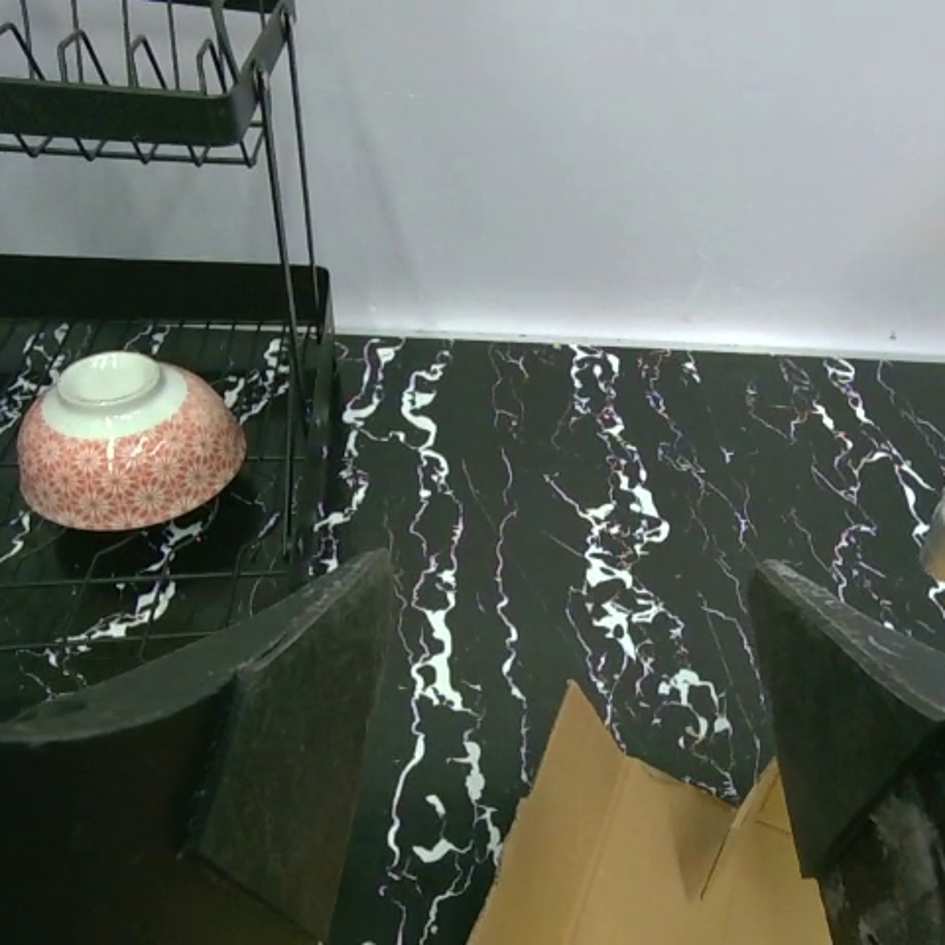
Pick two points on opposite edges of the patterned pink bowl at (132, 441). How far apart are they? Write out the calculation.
True span: about 9.6 cm
Opposite edges: (131, 353), (131, 528)
Span in the image = 528 - 353 = 175 px
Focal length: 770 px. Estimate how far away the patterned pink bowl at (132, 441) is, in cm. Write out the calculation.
Depth = focal length * true span / span in the image = 770 * 9.6 / 175 = 42.2 cm
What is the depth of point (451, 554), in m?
0.453
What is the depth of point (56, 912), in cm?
6.2
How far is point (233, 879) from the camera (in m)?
0.086
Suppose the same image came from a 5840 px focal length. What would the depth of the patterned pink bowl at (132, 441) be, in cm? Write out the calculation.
Depth = focal length * true span / span in the image = 5840 * 9.6 / 175 = 320.4 cm
